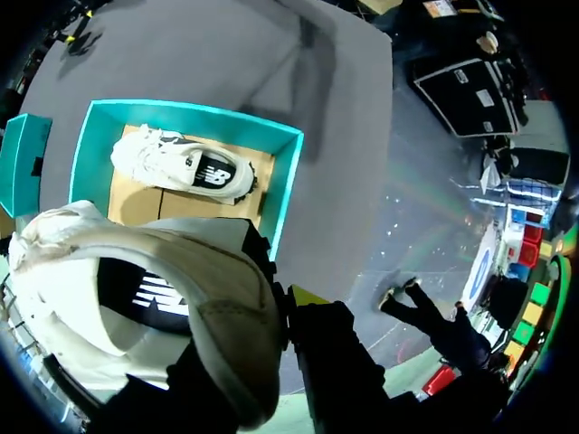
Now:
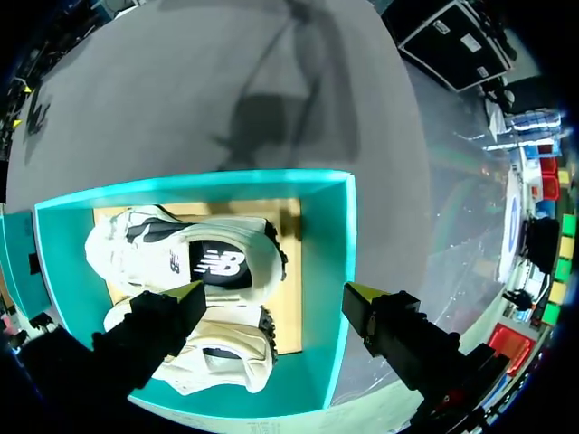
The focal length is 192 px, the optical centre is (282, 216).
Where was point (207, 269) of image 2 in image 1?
[203, 178]
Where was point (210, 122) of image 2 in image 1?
[233, 93]
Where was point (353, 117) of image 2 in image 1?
[330, 116]
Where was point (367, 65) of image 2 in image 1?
[357, 84]
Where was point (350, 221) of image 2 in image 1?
[296, 154]
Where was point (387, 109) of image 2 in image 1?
[360, 119]
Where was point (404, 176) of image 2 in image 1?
[359, 168]
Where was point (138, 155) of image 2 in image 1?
[176, 98]
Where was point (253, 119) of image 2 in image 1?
[261, 99]
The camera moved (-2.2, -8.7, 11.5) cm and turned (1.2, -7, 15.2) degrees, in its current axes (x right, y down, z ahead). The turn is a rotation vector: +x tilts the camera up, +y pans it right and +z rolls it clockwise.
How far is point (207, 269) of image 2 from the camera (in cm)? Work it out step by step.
In image 1: (203, 178)
Lens distortion: too large to triangulate
Depth by eye ≈ 20.4 cm
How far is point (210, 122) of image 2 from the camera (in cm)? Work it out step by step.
In image 1: (233, 93)
Lens distortion: too large to triangulate
Depth by eye ≈ 23.8 cm
